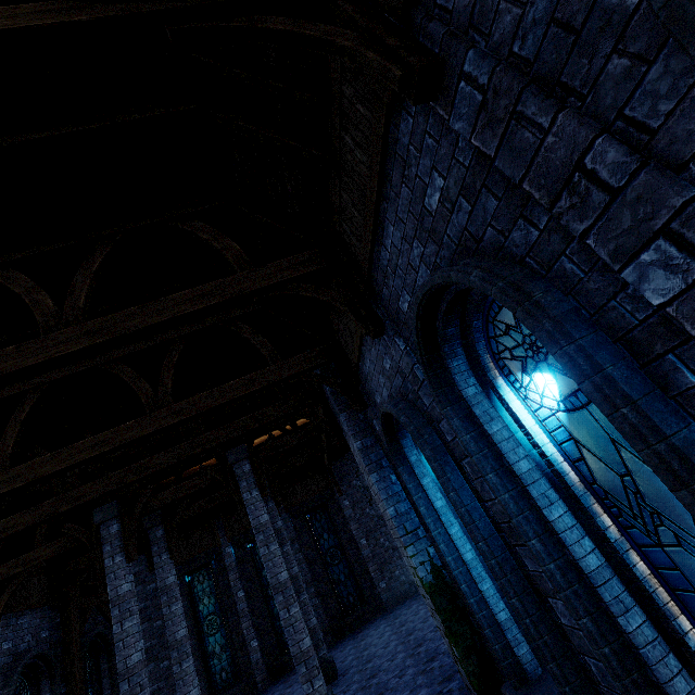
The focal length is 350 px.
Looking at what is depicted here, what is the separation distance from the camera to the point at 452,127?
2.40m

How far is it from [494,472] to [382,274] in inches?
100.0

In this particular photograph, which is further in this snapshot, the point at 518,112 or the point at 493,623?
the point at 493,623

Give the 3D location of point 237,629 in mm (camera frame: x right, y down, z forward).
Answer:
(-4892, 12506, 15422)

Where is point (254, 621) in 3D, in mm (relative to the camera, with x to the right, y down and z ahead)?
(-4160, 12286, 15570)

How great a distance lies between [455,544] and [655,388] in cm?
470

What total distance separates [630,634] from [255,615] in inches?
693

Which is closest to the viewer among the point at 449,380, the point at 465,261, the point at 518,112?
the point at 518,112

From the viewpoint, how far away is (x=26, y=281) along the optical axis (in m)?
5.01

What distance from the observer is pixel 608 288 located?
182 centimetres

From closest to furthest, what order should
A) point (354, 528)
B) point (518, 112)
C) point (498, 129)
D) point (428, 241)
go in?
1. point (518, 112)
2. point (498, 129)
3. point (428, 241)
4. point (354, 528)

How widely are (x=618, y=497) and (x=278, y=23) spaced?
4.43 m

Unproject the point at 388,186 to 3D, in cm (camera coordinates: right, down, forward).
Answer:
(40, -160, 346)

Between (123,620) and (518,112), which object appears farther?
(123,620)

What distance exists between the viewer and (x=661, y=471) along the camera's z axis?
5.34 feet

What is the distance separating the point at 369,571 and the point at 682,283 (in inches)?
729

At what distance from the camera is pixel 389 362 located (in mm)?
5328

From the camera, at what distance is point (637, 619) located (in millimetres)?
2619

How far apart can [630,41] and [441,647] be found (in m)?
12.0

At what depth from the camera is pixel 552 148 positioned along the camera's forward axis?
1.75 m

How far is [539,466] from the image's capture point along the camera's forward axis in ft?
10.7

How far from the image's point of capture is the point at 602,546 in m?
2.95

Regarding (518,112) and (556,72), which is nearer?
(556,72)
